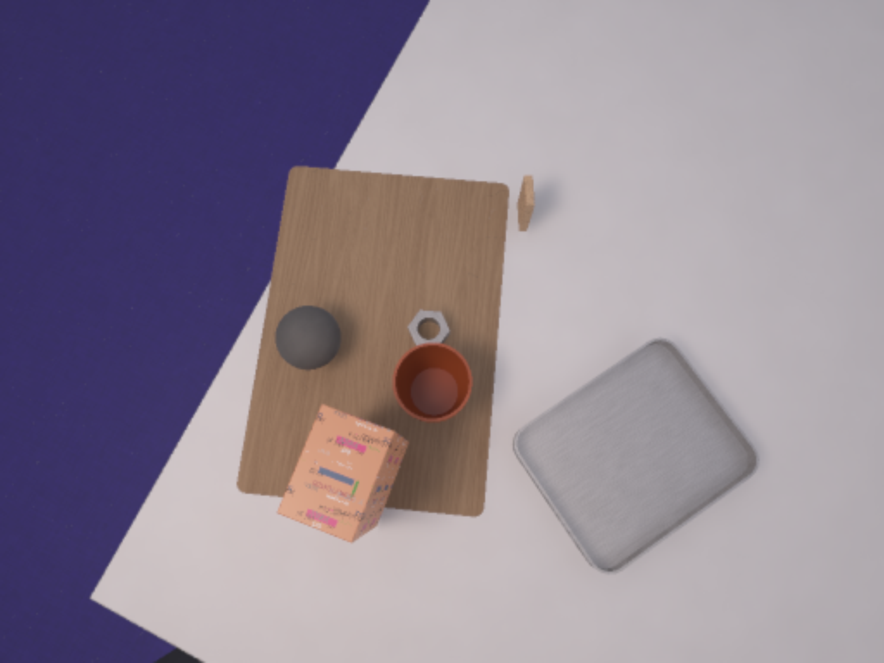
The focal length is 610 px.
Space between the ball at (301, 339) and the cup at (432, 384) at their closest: 0.07 metres
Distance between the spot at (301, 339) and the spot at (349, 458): 0.17 metres
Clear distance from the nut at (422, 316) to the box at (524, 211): 0.13 metres
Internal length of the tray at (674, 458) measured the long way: 0.20 metres
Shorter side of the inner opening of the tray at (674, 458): 0.16 metres
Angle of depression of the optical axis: 77 degrees
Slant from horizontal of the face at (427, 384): 1 degree
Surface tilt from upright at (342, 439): 90 degrees
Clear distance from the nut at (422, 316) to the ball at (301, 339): 0.07 metres
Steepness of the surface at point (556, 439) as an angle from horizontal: 0 degrees
